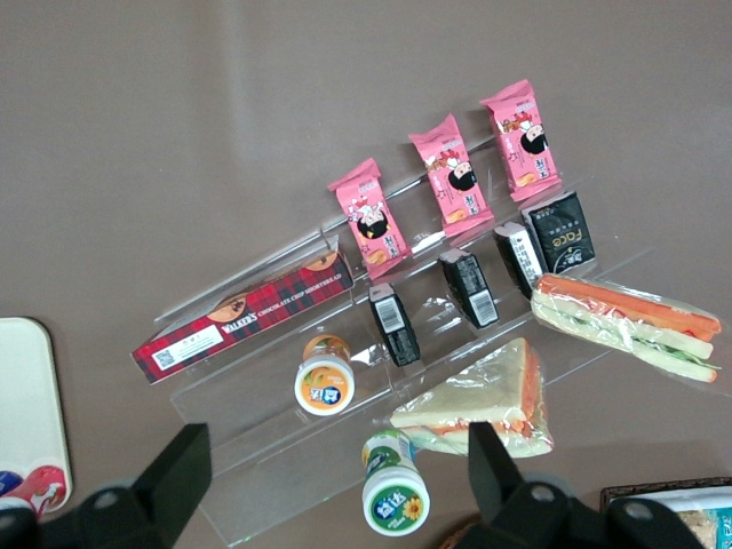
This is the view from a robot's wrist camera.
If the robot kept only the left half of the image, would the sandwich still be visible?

no

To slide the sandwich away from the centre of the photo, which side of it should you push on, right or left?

left

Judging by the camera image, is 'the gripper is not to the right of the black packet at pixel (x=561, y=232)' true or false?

true

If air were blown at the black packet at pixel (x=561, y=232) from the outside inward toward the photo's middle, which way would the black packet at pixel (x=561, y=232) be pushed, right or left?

left

